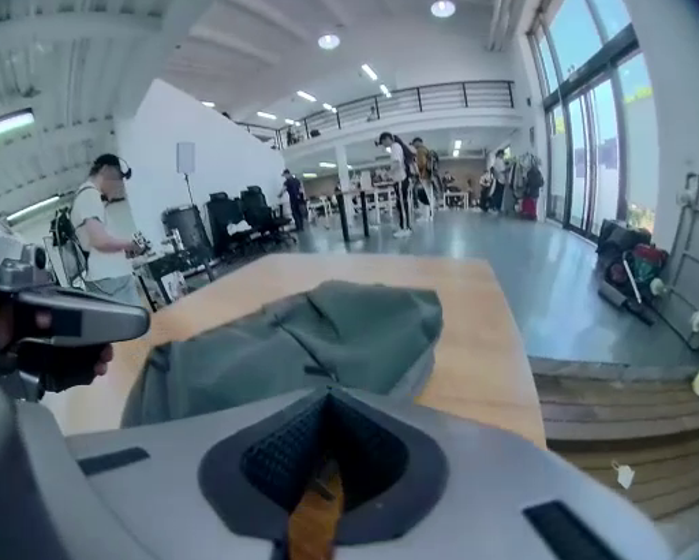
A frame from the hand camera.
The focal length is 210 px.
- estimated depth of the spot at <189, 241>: 2.565 meters
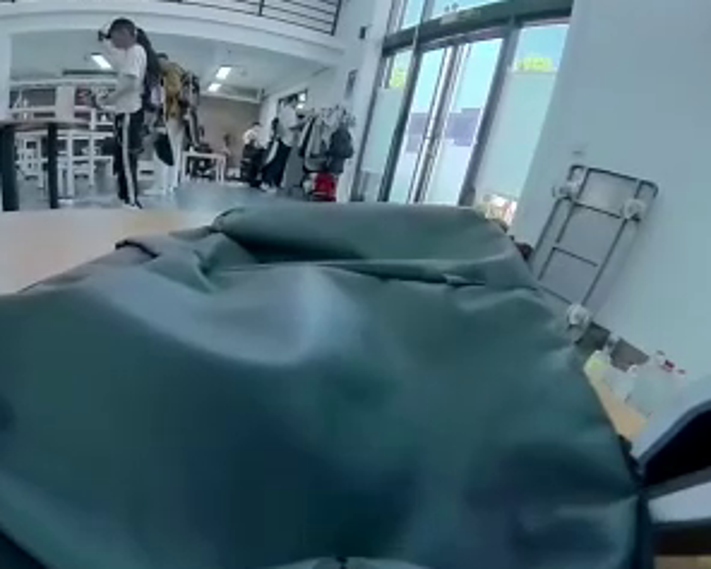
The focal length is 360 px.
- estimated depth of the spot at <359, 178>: 5.818 meters
